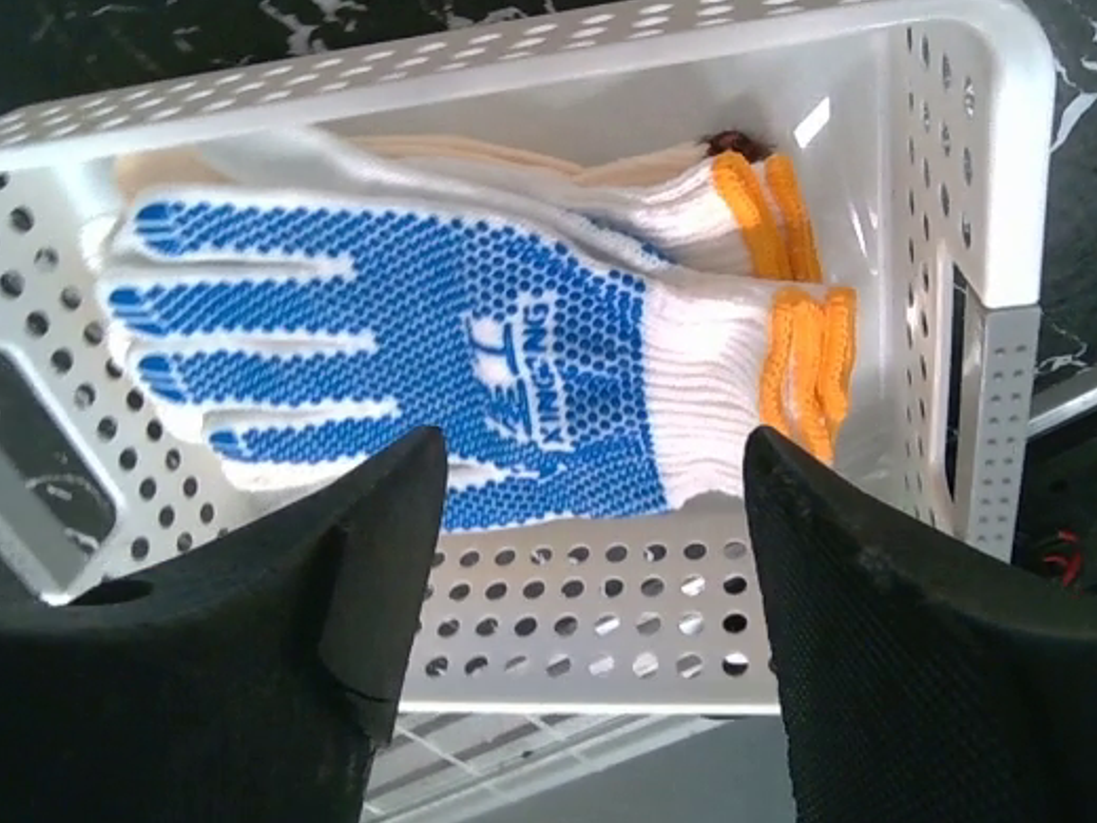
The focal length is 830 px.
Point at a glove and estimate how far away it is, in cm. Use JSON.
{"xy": [595, 389], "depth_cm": 23.8}
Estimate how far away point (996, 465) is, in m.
0.192
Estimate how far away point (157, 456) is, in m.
0.308
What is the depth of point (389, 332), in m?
0.248
